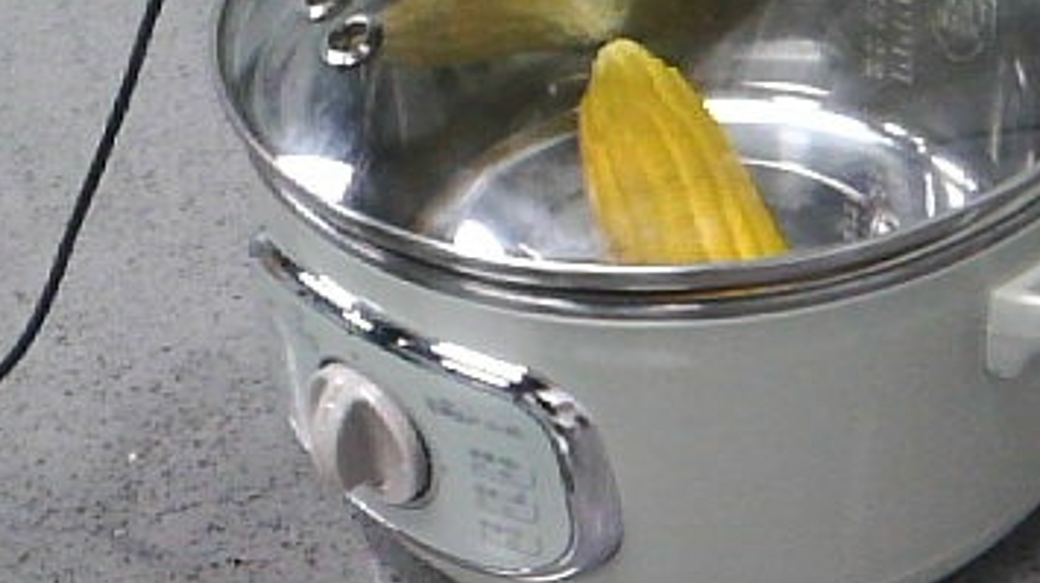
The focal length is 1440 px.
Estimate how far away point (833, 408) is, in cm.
32.8
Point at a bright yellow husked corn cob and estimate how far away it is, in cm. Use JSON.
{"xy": [675, 194], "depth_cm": 40.5}
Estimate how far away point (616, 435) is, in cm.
33.0
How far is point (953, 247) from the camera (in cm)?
31.2
